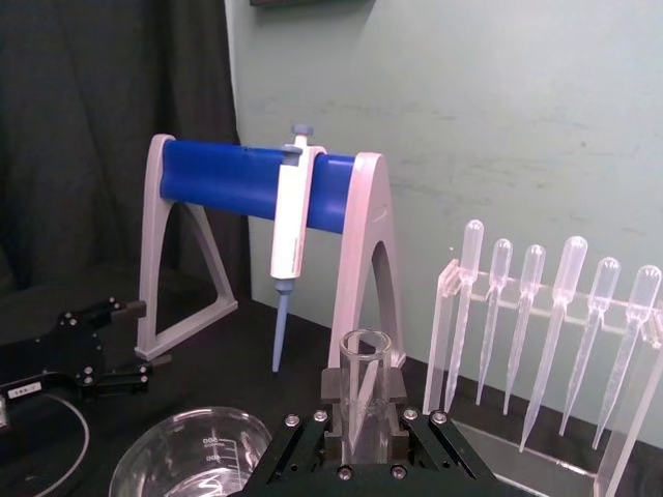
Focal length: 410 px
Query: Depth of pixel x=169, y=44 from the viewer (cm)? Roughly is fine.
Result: around 79 centimeters
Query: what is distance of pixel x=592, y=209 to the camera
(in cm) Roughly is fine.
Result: around 63 centimeters
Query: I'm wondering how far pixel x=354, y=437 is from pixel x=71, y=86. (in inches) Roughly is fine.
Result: around 32 inches
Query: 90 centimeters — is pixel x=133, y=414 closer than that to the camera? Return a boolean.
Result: true
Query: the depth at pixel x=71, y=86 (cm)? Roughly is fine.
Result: around 70 centimeters
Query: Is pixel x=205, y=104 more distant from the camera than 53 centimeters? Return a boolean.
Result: true
